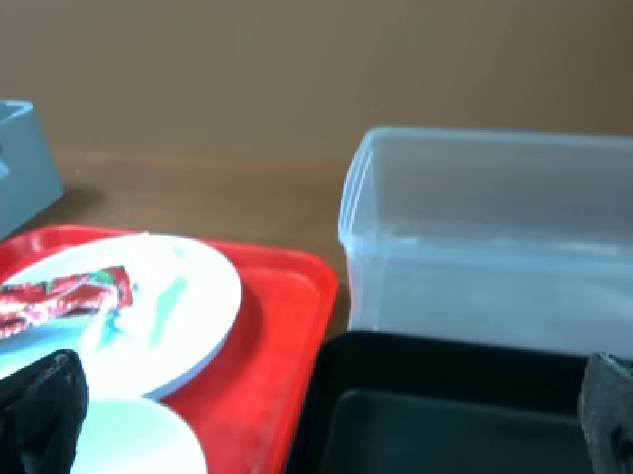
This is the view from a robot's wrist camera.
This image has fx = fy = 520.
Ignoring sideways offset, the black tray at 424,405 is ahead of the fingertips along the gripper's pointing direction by 15 centimetres.
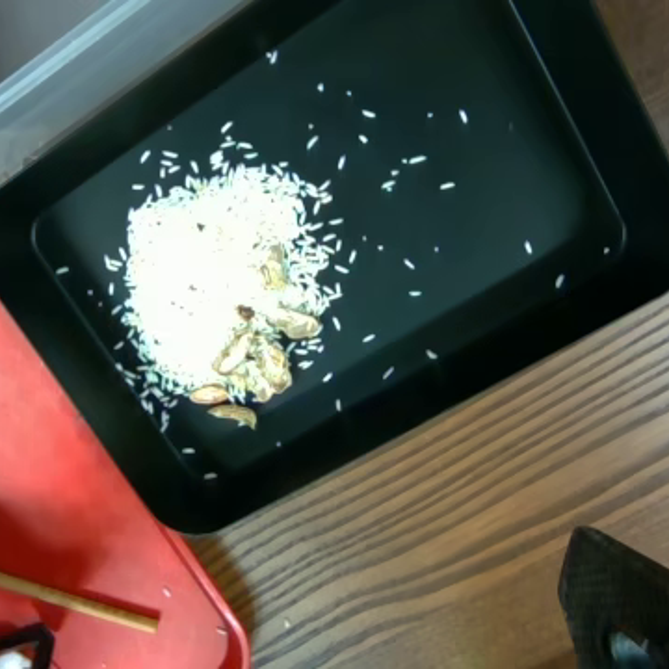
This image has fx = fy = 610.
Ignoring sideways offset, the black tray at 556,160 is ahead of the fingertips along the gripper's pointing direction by 21 centimetres.
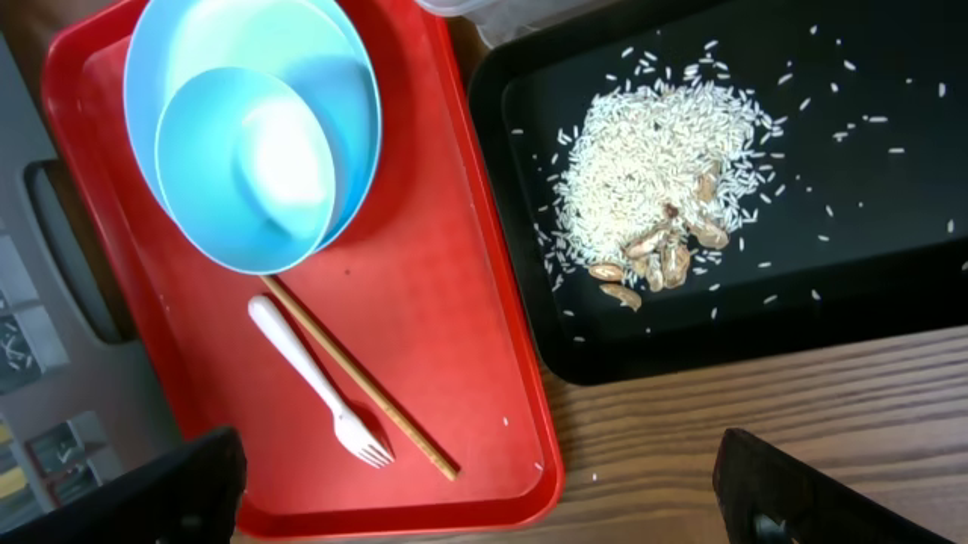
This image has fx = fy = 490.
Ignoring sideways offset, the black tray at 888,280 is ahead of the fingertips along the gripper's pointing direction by 16 centimetres.
